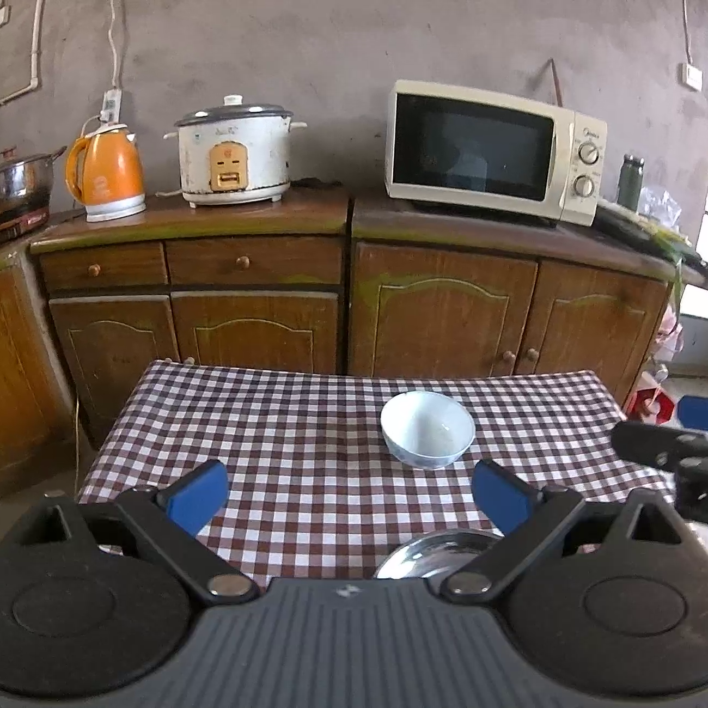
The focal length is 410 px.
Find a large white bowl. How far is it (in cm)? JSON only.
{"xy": [427, 428], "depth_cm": 58.4}
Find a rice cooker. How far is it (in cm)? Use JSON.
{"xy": [233, 148], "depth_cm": 72.8}
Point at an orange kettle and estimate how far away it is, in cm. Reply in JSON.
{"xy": [106, 180], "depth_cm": 75.2}
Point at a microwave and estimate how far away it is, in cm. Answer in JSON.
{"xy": [460, 146], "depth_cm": 68.5}
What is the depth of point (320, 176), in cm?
108.8
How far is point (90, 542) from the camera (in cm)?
6.5
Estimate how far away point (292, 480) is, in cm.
52.2
